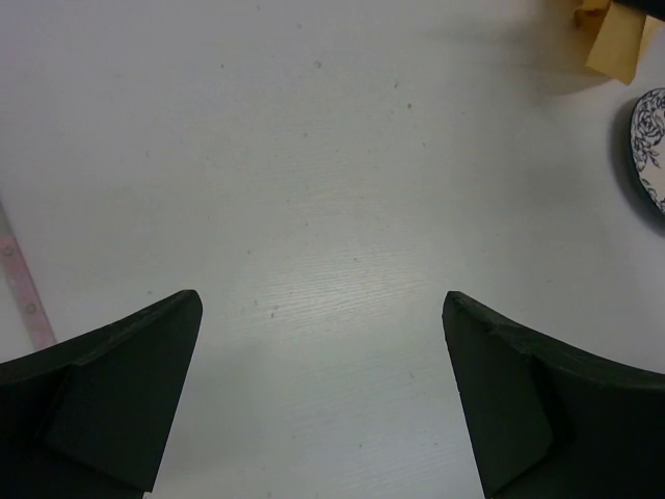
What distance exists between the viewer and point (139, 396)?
105mm

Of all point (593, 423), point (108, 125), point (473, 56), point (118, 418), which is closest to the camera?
point (593, 423)

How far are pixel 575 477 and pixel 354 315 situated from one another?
0.303m

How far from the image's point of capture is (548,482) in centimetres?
7.9

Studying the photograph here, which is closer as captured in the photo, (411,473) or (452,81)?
(411,473)

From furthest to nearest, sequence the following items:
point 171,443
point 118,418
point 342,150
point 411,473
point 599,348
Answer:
point 599,348 > point 342,150 > point 411,473 > point 171,443 > point 118,418

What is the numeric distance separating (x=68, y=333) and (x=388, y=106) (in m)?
0.360

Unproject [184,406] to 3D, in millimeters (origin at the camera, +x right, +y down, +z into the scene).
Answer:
(-118, 118, 315)

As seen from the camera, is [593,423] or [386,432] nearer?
[593,423]

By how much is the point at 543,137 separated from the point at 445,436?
1.207 feet

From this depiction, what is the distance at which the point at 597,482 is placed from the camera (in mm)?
67

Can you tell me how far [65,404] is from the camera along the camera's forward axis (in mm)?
77

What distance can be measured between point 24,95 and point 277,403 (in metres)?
0.324

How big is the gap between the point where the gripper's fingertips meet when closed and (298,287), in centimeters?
21.4

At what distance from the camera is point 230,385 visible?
328mm

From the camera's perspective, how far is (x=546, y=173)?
19.04 inches

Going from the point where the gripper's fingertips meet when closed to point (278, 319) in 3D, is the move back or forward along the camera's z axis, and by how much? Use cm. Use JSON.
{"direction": "forward", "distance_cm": 20.1}

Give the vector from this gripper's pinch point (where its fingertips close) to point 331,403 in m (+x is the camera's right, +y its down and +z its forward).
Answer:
(0.003, 0.112, 0.201)

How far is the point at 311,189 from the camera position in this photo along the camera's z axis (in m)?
0.384

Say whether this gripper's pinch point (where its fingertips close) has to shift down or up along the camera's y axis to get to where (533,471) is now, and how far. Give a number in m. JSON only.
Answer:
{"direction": "down", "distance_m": 0.028}

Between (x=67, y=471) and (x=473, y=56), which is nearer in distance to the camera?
(x=67, y=471)

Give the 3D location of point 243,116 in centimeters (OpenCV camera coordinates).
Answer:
(-8.6, -12.9, 37.8)

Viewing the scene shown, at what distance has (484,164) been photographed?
456 millimetres

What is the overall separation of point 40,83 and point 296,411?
34.3 cm

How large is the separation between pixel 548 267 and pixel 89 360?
470 millimetres

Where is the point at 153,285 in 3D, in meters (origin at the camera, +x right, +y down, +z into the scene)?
(-0.146, 0.024, 0.325)

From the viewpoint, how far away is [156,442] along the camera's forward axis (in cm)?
11.5
